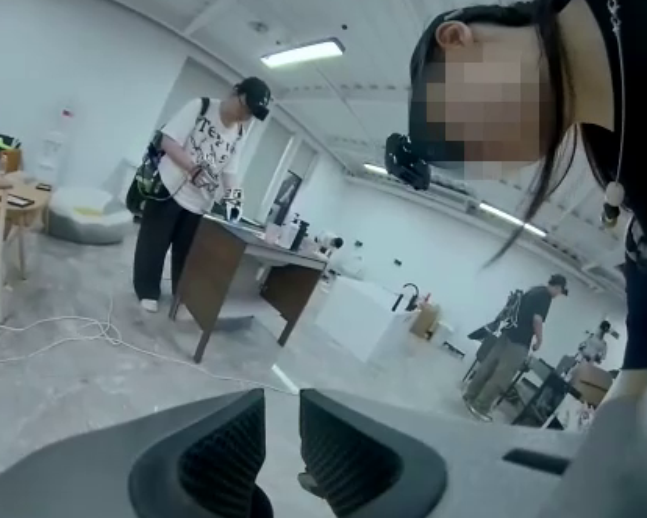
the surface at 313,310 z distance from camera (feet): 9
depth of the surface at 277,255 (feet): 4
closer to viewer the surface at 485,285 vs the surface at 150,246: surface at 150,246
